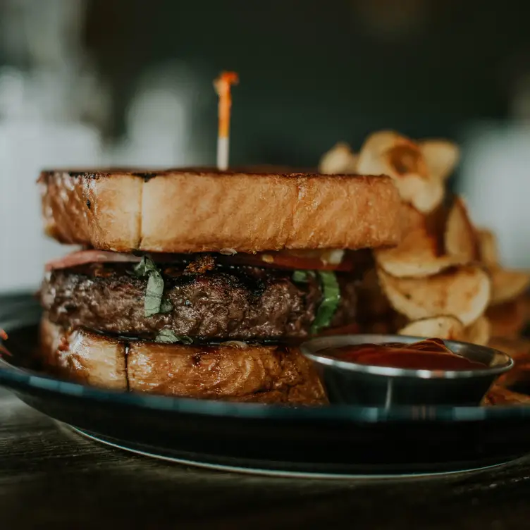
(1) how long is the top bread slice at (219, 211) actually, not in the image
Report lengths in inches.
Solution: About 4.5 inches.
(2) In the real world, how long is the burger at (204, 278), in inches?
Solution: About 4.6 inches.
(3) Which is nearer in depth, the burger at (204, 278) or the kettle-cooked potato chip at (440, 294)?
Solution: The burger.
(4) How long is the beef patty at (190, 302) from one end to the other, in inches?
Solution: About 4.0 inches.
